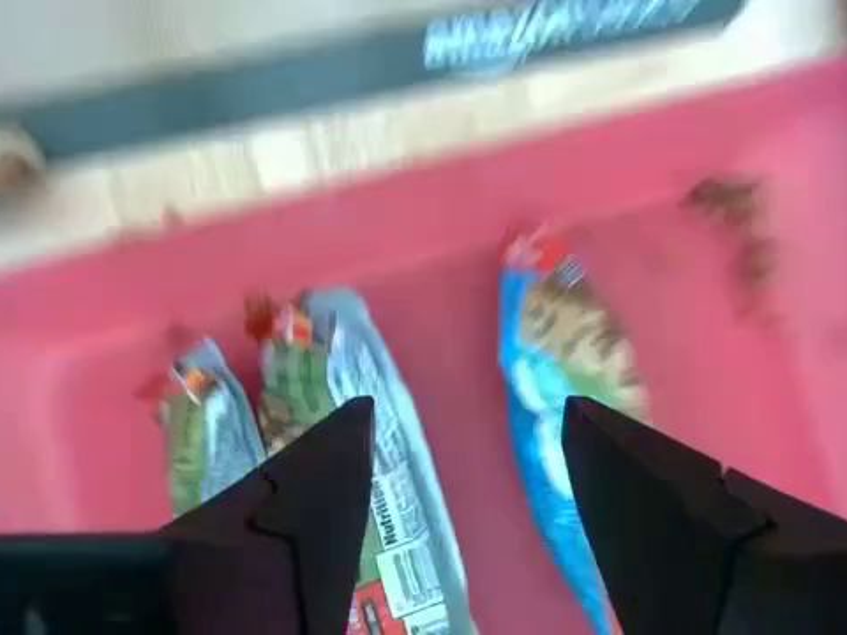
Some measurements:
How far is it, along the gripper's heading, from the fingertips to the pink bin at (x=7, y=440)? The pink bin at (x=7, y=440): 55 millimetres.
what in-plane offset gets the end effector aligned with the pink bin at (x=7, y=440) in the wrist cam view The move is 137 millimetres to the left and 40 millimetres down.
